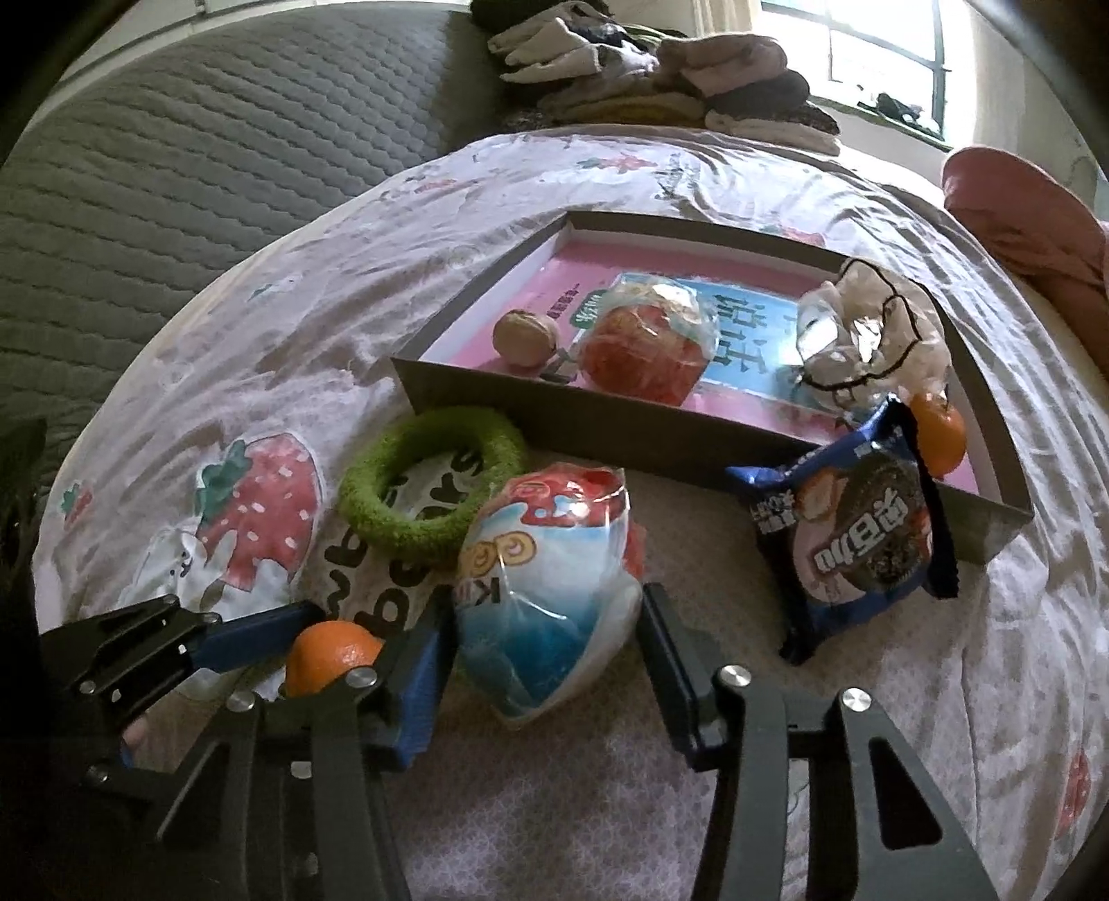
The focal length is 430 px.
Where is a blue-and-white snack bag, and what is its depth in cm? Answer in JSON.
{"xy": [548, 590], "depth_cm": 8.7}
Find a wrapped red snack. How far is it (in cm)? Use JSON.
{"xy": [645, 347], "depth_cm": 14.7}
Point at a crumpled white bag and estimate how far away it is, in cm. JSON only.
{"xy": [867, 333], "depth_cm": 15.8}
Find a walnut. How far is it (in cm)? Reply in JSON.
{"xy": [525, 337], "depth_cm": 19.1}
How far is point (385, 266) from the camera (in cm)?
33.1
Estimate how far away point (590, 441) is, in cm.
16.4
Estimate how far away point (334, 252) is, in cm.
38.6
